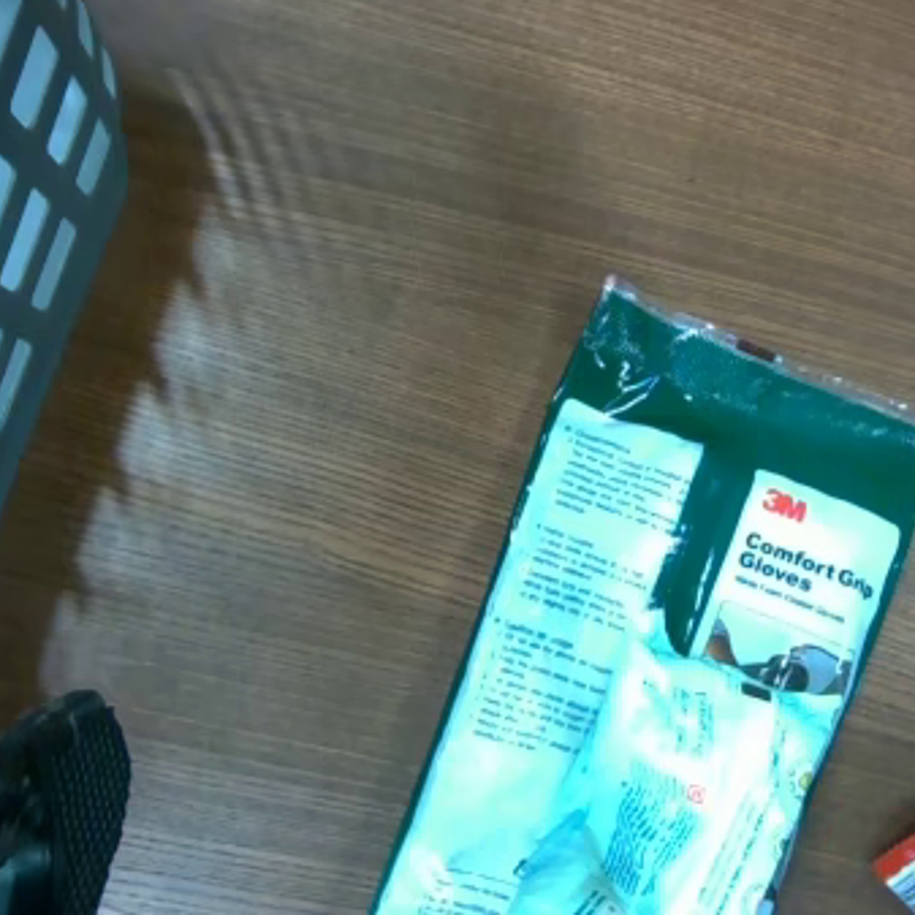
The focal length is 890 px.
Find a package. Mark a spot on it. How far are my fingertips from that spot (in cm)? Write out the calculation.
Where the fingertips would meet: at (578, 740), depth: about 9.5 cm
Package: at (720, 506), depth: about 30.1 cm
Forward = object depth - fingertip depth = 30.1 - 9.5 = 20.6 cm
Right of the fingertips: about 4.6 cm
Down from the fingertips: about -0.7 cm
Distance = sqrt(forward^2 + right^2 + down^2) = sqrt(20.6^2 + 4.6^2 + (-0.7)^2) = 21.1 cm
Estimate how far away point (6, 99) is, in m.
0.200
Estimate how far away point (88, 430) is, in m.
0.292
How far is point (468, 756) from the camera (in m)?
0.280
